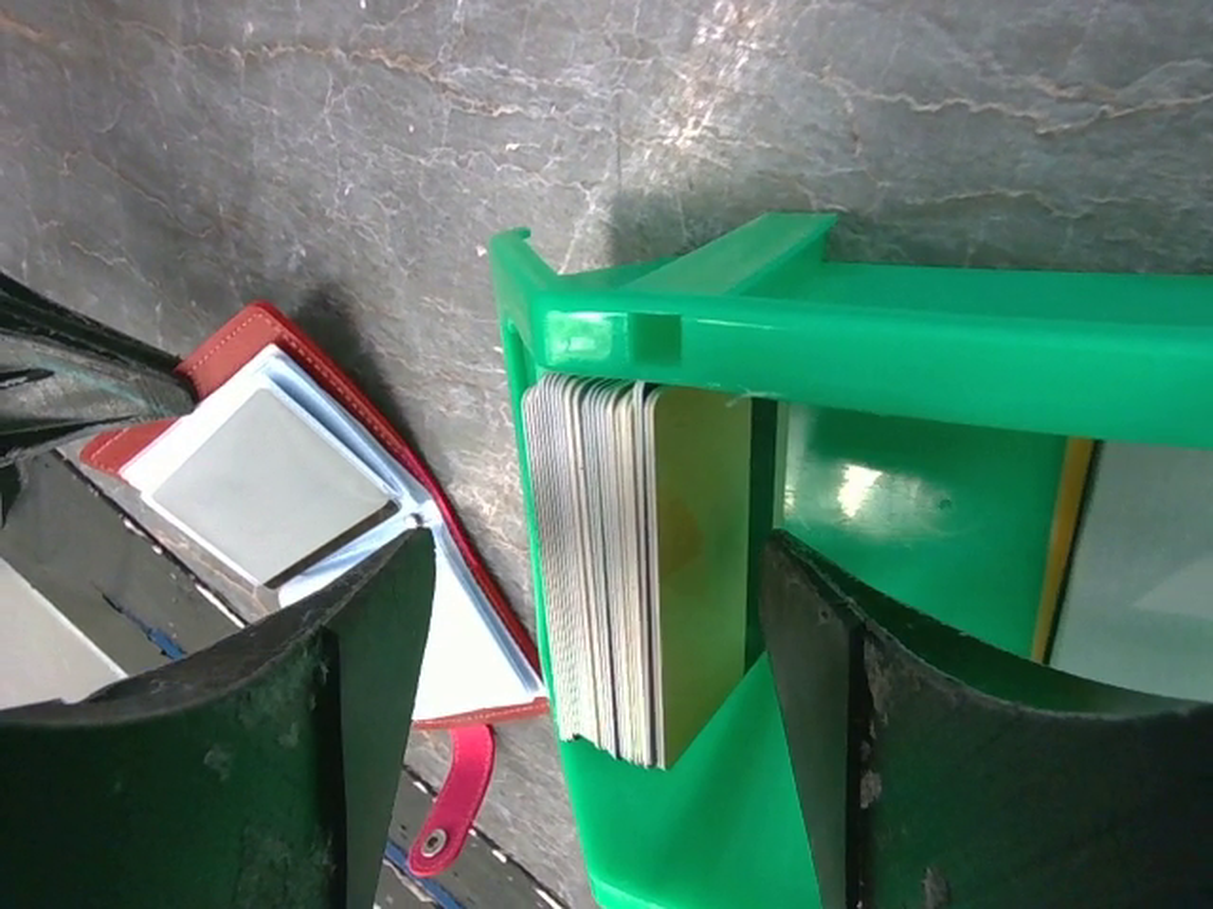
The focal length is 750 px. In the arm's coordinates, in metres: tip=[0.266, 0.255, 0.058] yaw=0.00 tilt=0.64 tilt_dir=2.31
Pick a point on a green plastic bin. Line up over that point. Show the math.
Green plastic bin: at (933, 389)
Going straight down, the gripper lands at: (676, 457)
Gap right in the picture ≈ 0.058 m
Gap up in the picture ≈ 0.051 m
Picture right, in the arm's axes = (cos(yaw), sin(yaw)) = (cos(0.00), sin(0.00)) = (1.000, 0.000)
Picture up, in the arm's axes = (-sin(yaw), cos(yaw)) = (0.000, 1.000)
Move = gap right × picture right + gap up × picture up = 0.058 × (1.000, 0.000) + 0.051 × (0.000, 1.000) = (0.058, 0.051) m
Goal = tip + move = (0.266, 0.255) + (0.058, 0.051) = (0.324, 0.306) m
Length of the move = √(0.058² + 0.051²) = 0.077 m
Lined up already (within 0.02 m)? 0.077 ≥ 0.02, so no
